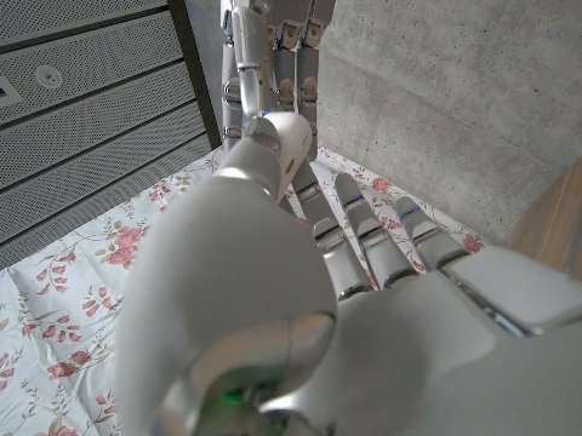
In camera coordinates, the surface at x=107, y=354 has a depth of 22 inches.
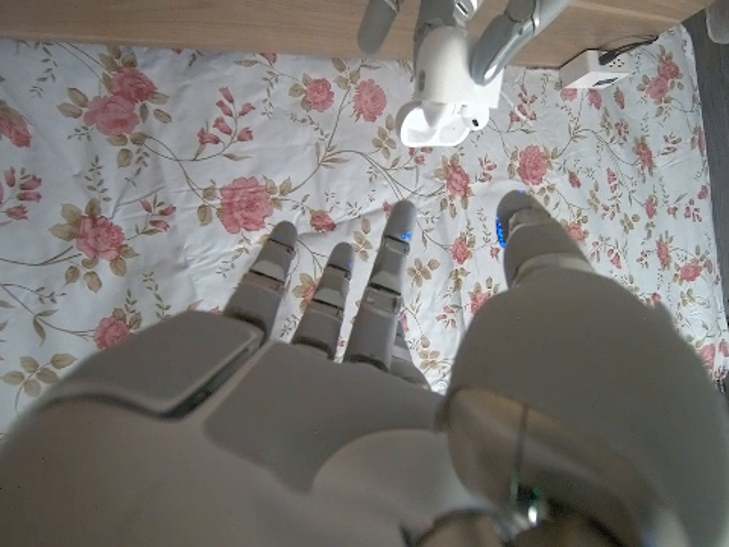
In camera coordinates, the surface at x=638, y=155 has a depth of 32 inches.
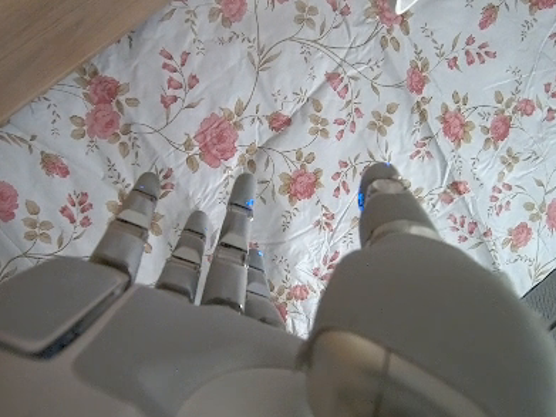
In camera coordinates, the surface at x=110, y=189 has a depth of 21 inches.
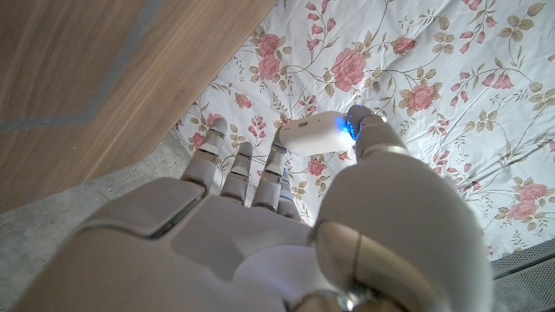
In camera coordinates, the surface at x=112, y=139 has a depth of 15 inches.
